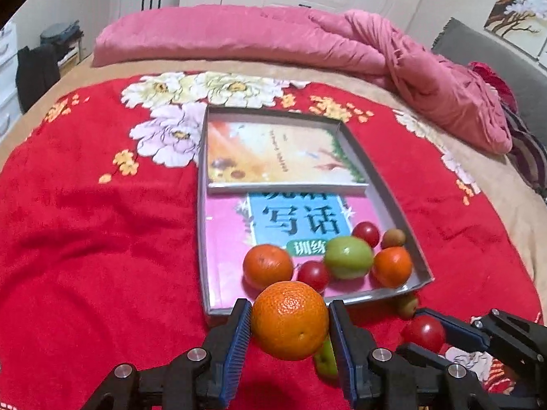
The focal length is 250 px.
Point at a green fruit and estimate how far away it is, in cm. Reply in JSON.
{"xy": [349, 255], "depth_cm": 22.2}
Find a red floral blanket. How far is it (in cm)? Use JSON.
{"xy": [84, 268], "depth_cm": 18.3}
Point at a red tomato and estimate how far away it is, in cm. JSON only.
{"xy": [424, 331], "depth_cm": 12.7}
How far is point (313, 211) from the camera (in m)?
0.28
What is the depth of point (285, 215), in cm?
27.3
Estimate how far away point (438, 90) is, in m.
0.52
